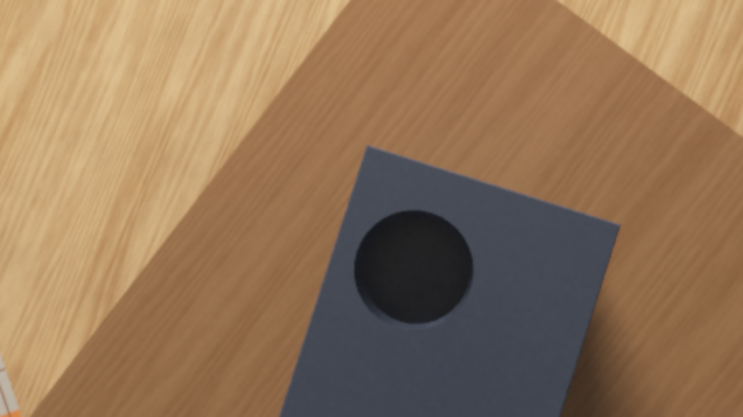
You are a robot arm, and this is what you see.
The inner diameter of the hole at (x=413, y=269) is 3.8 centimeters.
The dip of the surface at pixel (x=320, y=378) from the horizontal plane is 0 degrees.
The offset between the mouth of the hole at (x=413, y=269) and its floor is 2.8 centimeters.
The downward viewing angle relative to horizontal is 83 degrees.
